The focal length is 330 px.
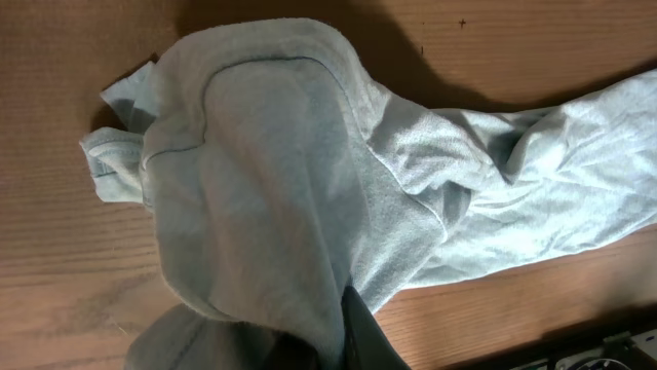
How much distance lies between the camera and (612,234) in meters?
0.379

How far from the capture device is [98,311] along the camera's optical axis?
25.1cm

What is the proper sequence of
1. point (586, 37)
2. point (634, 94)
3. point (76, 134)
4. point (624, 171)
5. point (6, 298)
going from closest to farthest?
1. point (76, 134)
2. point (6, 298)
3. point (586, 37)
4. point (634, 94)
5. point (624, 171)

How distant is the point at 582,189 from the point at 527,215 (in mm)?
72

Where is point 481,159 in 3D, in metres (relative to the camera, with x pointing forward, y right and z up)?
(0.282, 0.128, 0.022)

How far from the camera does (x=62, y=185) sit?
8.49 inches

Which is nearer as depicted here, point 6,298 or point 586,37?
point 6,298

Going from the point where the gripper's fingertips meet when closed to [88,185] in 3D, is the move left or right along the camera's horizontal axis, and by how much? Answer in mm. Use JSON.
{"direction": "left", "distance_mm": 161}

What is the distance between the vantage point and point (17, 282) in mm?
228

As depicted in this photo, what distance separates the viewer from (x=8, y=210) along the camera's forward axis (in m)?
0.212

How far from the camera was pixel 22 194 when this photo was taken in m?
0.211

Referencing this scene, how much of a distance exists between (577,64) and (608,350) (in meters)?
0.365

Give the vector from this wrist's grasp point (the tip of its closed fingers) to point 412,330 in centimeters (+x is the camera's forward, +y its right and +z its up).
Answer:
(25.4, 8.6, -11.8)

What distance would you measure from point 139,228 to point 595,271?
0.498 meters

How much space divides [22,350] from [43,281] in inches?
2.45

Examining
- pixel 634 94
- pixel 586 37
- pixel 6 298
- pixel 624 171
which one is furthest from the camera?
pixel 624 171

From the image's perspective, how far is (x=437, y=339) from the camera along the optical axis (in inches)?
14.40

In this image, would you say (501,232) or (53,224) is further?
(501,232)

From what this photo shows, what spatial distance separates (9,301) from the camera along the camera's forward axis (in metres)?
0.231

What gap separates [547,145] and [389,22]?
0.590ft

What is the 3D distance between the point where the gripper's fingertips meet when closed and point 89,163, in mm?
193

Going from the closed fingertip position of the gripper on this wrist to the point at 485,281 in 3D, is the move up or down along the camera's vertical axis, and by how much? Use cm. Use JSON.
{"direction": "down", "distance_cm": 6.8}

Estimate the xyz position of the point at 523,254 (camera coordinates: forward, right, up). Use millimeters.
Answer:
(352, 204, -73)

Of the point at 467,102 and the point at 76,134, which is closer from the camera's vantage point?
the point at 76,134

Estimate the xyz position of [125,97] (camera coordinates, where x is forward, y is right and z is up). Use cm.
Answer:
(20.8, -12.9, 5.6)

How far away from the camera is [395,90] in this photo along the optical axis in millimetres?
257

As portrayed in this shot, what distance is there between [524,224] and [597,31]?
0.608ft
